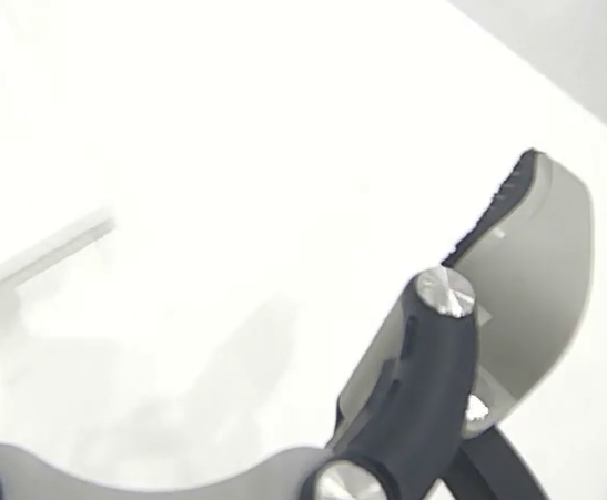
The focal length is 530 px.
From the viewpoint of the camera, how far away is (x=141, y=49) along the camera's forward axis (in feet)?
0.871

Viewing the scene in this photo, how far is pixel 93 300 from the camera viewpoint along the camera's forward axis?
0.823 ft

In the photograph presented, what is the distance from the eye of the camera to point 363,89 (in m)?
0.308

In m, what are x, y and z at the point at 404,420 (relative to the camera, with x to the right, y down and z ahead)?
(0.012, 0.022, 0.079)

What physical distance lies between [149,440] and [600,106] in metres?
1.223

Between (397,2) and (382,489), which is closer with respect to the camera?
(382,489)

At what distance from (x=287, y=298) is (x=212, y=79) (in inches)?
4.79

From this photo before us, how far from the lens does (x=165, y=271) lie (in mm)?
263

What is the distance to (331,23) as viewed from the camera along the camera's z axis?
12.03 inches

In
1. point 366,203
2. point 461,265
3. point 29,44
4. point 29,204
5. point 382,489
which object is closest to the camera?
point 382,489

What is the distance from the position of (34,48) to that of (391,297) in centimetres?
22.8

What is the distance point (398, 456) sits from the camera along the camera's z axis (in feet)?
0.251

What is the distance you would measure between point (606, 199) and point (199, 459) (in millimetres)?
273

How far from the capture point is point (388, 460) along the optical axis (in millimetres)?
76

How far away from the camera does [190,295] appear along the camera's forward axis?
0.267 meters

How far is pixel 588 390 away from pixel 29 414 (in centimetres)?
28.7

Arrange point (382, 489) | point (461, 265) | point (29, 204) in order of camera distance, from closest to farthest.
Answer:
point (382, 489) < point (461, 265) < point (29, 204)

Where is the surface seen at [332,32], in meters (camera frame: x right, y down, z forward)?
(0.017, -0.124, 0.305)

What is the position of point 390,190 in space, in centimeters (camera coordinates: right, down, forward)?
(4.4, -3.2, 30.7)

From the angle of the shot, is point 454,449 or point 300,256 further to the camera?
point 300,256

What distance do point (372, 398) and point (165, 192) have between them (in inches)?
8.02

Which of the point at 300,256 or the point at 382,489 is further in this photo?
the point at 300,256

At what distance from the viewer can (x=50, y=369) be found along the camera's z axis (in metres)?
0.243
